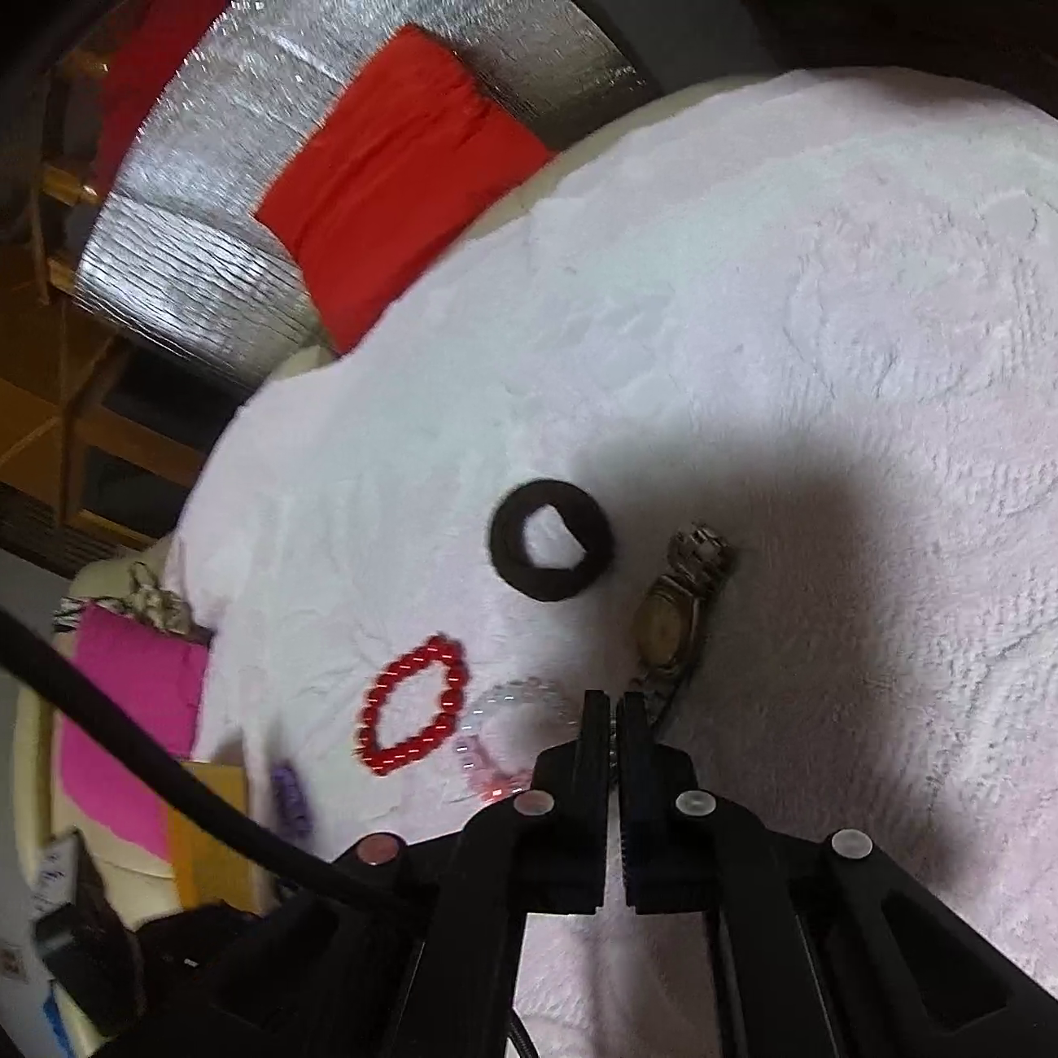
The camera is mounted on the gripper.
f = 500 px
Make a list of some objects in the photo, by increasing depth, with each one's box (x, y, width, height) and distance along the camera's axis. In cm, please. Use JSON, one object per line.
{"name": "metal wristwatch", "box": [630, 524, 103, 208], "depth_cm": 13.7}
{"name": "black hair tie", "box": [488, 479, 126, 122], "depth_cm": 16.6}
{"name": "red bead bracelet", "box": [355, 635, 114, 141], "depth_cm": 18.9}
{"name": "purple hair tie", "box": [270, 763, 43, 79], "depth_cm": 24.1}

